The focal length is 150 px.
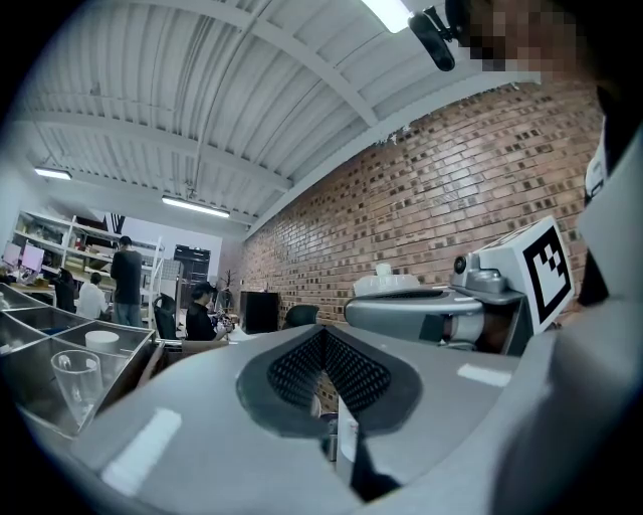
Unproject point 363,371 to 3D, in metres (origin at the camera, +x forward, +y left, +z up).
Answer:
(0.065, -0.022, -0.068)

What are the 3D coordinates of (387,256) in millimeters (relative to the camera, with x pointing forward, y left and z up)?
(1400, -631, -125)

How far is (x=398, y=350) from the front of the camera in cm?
6.6

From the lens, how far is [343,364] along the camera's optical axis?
80 mm

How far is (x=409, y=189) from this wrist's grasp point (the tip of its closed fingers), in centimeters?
161.7

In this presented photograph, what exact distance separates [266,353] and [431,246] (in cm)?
142.1

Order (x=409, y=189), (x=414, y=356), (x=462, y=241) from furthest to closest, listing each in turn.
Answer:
(x=409, y=189)
(x=462, y=241)
(x=414, y=356)

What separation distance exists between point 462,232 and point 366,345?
55.63 inches

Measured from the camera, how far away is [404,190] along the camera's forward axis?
138.0 centimetres

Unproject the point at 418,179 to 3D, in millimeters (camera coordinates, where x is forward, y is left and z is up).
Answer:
(1285, -948, 636)

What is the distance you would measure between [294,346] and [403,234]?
147.5 cm

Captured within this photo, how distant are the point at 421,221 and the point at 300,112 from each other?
6.619 ft

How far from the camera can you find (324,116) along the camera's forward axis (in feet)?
5.693

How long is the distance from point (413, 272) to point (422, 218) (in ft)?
1.593

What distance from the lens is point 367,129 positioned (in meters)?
1.841

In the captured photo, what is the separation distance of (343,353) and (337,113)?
8.105ft

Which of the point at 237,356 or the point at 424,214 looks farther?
the point at 424,214

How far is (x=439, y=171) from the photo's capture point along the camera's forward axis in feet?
3.732

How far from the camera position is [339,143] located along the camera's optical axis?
2.114 metres

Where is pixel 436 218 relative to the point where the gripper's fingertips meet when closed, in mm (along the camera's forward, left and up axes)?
(1016, -982, 272)

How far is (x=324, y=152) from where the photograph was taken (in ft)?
7.591

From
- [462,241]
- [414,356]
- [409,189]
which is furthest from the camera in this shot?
[409,189]

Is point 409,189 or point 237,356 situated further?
point 409,189

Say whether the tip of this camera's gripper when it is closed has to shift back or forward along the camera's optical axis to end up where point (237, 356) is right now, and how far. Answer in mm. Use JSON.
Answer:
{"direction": "back", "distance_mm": 50}

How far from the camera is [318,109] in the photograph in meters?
1.628
